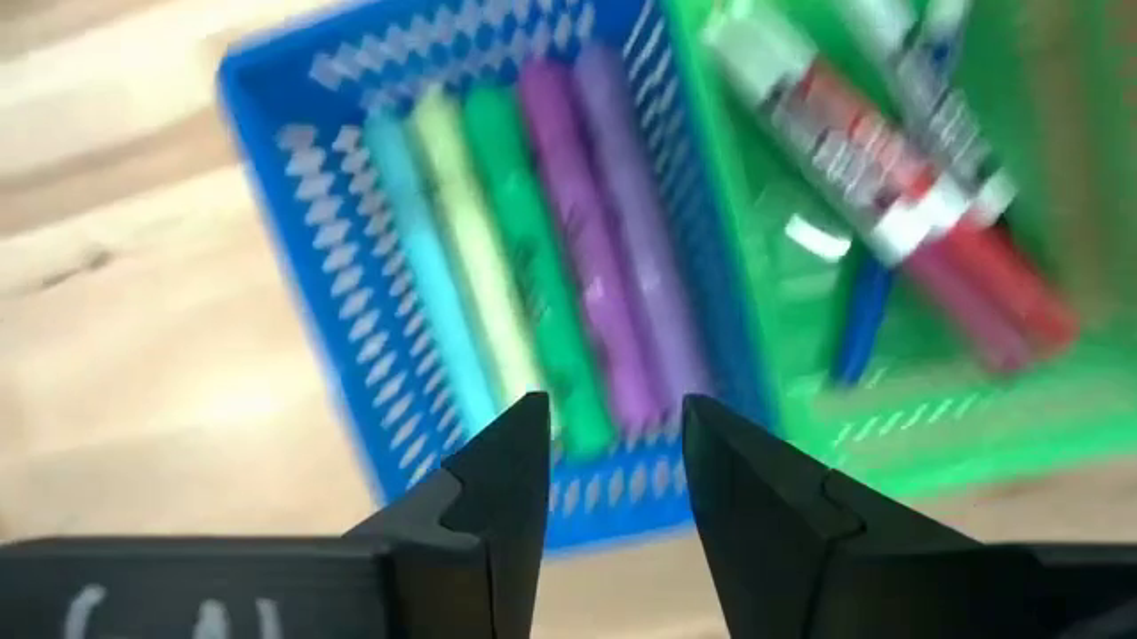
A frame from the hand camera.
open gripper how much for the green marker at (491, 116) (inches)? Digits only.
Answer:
0.6
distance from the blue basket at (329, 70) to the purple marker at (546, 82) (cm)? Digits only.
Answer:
6.1
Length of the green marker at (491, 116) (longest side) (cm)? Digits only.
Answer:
12.1
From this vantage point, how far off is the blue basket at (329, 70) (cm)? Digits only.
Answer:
15.4
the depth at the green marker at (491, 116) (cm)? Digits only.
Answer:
17.4
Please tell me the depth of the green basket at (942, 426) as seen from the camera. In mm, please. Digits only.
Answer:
160
